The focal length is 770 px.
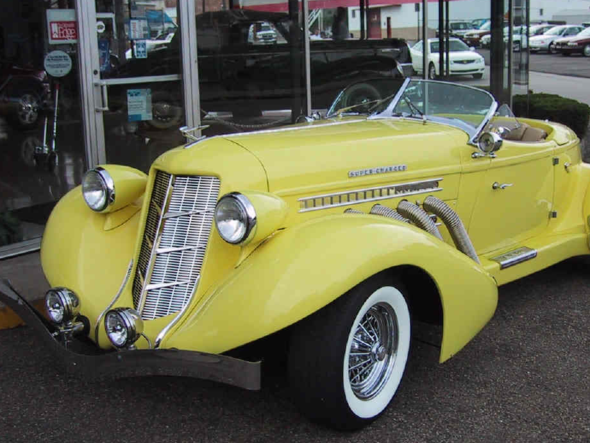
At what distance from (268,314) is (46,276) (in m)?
1.60

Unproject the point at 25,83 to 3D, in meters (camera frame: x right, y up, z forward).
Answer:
(-2.53, 1.29, 7.32)

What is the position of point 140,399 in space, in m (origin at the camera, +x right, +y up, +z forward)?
(-0.78, -0.90, 3.93)

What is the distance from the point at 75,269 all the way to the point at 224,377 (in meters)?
1.29

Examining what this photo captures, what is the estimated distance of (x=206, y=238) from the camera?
3.71 metres

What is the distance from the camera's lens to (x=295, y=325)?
11.2ft

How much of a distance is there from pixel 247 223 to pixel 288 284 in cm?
34

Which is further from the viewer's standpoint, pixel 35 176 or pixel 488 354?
pixel 35 176

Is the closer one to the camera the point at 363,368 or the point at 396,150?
the point at 363,368

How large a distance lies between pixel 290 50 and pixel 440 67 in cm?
671

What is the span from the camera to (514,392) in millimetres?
3964

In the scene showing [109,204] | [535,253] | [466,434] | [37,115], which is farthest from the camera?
[37,115]

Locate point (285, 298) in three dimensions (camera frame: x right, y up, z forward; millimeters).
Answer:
(-41, -319, 3217)

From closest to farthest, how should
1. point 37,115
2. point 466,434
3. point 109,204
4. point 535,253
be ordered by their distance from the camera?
point 466,434 < point 109,204 < point 535,253 < point 37,115

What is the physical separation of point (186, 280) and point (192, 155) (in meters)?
0.66

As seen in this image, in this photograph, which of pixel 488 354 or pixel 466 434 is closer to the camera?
pixel 466 434

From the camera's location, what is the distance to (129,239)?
4178 millimetres

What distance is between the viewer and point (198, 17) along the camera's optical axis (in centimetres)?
784

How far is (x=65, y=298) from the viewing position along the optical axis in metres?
3.72

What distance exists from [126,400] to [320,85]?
616 cm

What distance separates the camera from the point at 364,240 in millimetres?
3491

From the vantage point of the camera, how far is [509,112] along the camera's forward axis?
5.69 metres

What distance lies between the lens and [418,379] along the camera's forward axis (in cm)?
413
